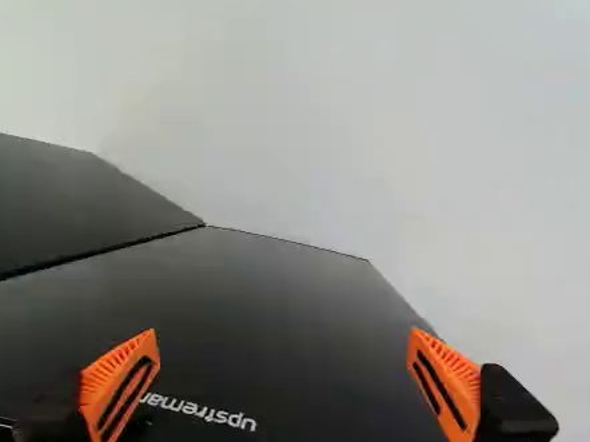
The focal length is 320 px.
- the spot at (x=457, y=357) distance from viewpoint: 145 mm
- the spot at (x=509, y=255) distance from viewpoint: 873 mm
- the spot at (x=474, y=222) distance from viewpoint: 875 mm
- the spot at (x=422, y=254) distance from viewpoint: 885 mm
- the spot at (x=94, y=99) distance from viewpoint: 915 mm
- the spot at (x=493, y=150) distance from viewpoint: 865 mm
